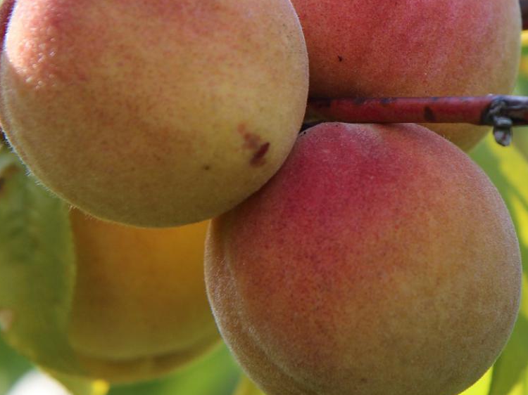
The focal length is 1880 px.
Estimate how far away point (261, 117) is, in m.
0.390
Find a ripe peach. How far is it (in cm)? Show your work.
Location: (365, 274)
Edge pixels: (222, 333), (506, 212)
Size in the image = √((506 − 222)² + (333 − 212)²) = 309 px
True size ≈ 6.6 cm
Depth = focal length × true size / size in the image = 1880 × 6.6 / 309 = 40.2 cm
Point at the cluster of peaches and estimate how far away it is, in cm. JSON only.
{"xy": [240, 166], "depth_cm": 39.3}
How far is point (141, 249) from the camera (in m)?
0.493
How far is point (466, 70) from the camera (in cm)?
43.0
